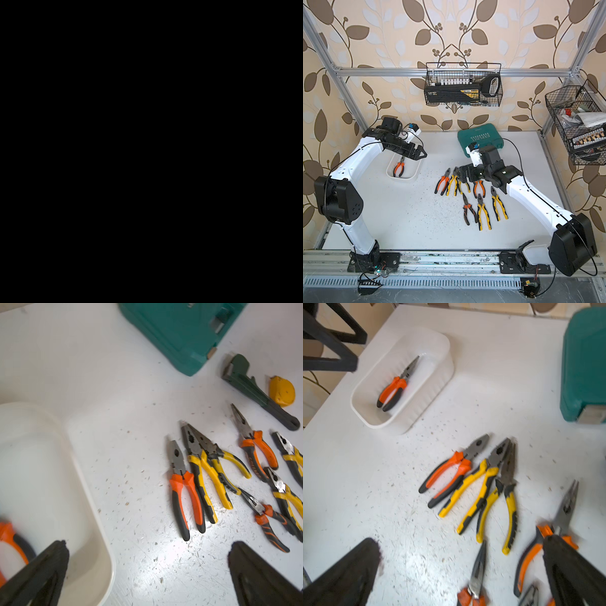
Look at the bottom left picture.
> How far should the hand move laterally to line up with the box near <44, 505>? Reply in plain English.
Relative to the jaws, the side-to-side position of the box near <44, 505> is 15 cm to the left.
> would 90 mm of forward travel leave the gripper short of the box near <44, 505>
yes
